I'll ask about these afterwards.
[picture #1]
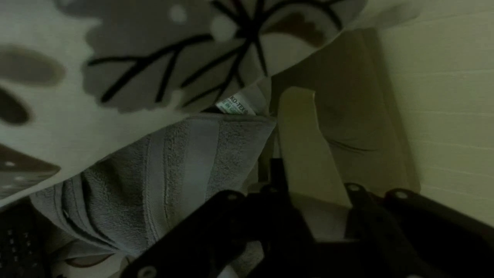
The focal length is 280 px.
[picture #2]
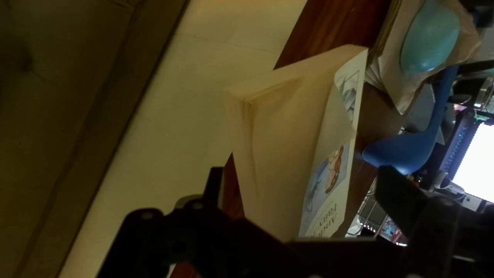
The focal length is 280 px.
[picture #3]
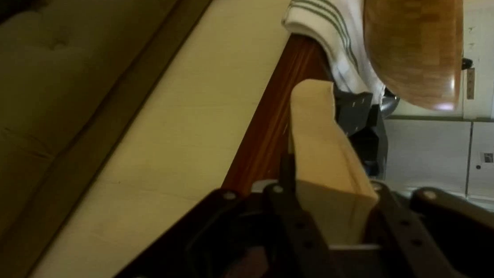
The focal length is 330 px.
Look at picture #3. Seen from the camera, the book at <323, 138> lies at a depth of 16.4 cm.
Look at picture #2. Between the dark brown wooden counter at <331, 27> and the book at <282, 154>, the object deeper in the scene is the dark brown wooden counter.
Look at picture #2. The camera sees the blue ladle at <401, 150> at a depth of 34.0 cm.
